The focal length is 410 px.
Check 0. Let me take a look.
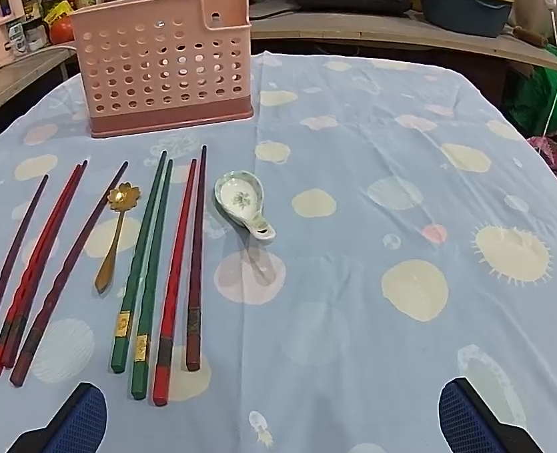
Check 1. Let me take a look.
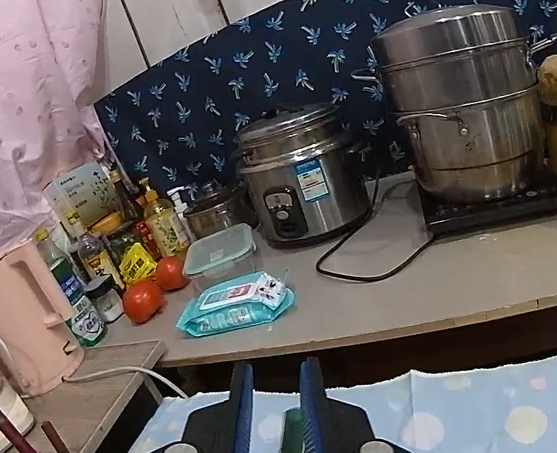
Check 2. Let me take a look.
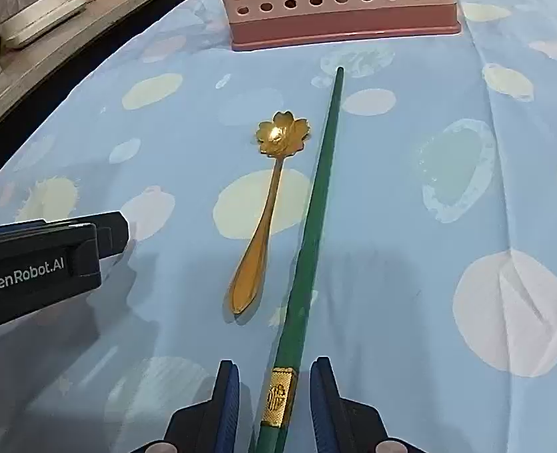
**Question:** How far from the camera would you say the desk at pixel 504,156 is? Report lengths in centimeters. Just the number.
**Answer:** 17.1

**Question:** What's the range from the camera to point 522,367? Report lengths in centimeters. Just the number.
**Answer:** 10.9

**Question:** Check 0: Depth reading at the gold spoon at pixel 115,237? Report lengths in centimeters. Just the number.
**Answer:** 29.6

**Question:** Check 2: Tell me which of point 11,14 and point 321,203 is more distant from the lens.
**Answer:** point 11,14

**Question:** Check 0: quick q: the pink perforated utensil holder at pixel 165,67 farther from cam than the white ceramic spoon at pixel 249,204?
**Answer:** yes

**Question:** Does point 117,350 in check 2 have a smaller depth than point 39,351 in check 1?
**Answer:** yes

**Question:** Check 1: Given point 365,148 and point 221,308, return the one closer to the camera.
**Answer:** point 221,308

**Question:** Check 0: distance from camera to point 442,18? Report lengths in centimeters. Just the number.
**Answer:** 79.9

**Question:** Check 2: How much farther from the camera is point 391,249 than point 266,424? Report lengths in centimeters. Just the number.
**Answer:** 3.8

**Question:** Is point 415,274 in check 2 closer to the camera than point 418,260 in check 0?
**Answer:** yes

